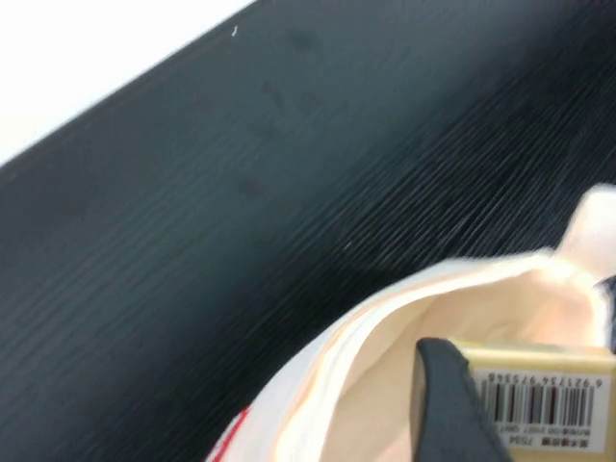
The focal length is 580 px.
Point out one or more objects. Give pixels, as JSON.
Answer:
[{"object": "tan-yellow eraser", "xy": [545, 399]}]

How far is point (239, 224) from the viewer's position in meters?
0.316

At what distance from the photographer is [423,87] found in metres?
0.375

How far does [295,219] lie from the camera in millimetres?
323

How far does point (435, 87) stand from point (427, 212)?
91mm

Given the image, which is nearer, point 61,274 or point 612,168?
point 61,274

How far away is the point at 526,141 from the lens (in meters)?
0.376

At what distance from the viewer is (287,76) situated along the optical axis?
0.357 meters

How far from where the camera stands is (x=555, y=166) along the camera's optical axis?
1.225 ft

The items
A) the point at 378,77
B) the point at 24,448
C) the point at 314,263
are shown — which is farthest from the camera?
the point at 378,77

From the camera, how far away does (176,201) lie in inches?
12.55

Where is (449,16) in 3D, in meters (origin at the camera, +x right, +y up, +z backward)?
(0.098, 0.151, -0.398)

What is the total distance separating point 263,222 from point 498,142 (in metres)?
0.163

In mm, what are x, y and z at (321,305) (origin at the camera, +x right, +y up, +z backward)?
(9, -35, -306)

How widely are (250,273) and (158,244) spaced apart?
51 mm

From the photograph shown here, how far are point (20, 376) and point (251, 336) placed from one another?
10.9 centimetres

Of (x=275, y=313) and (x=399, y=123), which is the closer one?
(x=275, y=313)

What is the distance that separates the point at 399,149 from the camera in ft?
1.159
